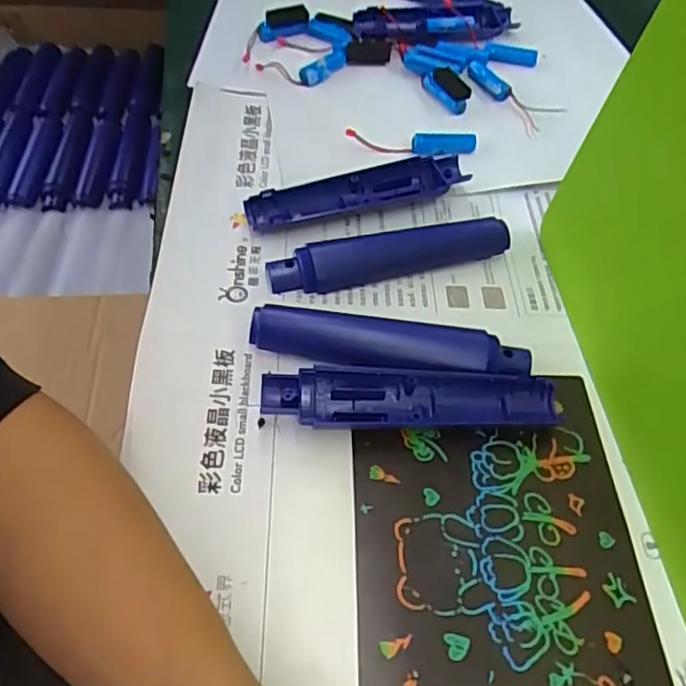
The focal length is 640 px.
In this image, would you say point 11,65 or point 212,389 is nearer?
point 212,389

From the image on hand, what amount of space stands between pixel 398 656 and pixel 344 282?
0.732 ft

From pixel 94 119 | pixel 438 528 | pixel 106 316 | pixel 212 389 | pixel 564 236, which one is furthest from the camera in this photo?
pixel 94 119

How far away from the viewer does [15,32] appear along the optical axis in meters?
0.798

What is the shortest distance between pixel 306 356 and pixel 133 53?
1.909 ft

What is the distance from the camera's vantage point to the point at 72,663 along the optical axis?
0.242 meters

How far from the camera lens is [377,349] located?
37.6cm

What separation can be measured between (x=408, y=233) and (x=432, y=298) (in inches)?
1.88

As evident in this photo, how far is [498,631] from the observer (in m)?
0.302

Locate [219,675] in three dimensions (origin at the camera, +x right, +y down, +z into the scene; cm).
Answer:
(-4.5, 12.1, 23.1)

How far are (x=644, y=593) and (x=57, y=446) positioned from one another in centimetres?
28.9

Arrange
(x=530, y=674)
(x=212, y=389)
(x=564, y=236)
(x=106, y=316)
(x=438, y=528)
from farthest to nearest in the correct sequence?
(x=106, y=316), (x=564, y=236), (x=212, y=389), (x=438, y=528), (x=530, y=674)

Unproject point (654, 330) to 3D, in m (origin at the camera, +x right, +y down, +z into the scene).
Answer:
(0.250, -0.010, 0.510)

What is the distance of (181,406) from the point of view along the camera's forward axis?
0.358 meters

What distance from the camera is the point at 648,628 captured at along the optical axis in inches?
12.05

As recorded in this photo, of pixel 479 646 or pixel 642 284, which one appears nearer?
pixel 479 646

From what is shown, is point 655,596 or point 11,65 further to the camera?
point 11,65

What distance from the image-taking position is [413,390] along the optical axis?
36.7cm

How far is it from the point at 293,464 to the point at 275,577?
2.34 inches

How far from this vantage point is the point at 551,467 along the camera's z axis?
35.5 cm

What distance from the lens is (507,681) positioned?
28.9 cm

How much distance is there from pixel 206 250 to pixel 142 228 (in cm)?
27.8

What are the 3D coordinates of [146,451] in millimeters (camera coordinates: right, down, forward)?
(-106, 59, 343)
